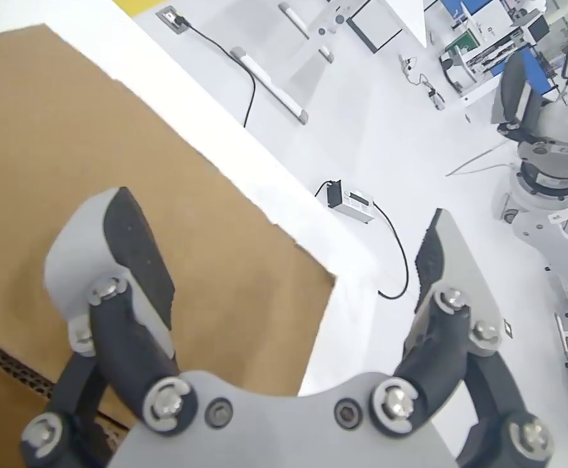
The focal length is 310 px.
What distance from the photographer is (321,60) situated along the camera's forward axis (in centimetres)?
190.6

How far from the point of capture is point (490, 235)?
2.868 m

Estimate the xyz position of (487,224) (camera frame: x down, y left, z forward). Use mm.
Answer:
(-89, -1932, 2894)

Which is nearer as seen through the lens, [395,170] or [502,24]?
[395,170]

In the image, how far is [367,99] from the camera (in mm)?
2143

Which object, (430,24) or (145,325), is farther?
(430,24)

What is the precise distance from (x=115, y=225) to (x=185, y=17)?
1.560 meters

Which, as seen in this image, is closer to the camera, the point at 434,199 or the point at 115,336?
the point at 115,336

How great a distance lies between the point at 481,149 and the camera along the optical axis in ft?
11.010

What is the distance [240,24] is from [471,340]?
181.0cm

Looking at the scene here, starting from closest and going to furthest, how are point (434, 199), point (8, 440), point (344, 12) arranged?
1. point (8, 440)
2. point (344, 12)
3. point (434, 199)

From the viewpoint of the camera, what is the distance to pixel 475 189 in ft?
9.709

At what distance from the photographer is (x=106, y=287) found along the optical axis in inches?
3.01

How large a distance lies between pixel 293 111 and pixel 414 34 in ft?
2.157

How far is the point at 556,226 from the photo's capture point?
32.8 cm

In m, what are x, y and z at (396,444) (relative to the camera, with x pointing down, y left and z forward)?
(0.038, -0.020, 0.059)

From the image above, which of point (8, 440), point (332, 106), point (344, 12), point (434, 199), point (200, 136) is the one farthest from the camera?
point (434, 199)

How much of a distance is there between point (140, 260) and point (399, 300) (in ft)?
5.518

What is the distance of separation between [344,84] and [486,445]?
2.229m

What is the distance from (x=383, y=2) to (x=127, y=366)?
1.258m

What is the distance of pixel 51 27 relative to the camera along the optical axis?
0.935 feet

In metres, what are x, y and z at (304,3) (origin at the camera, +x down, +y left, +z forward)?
(-1.621, -0.141, 1.971)

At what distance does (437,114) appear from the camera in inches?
116.05
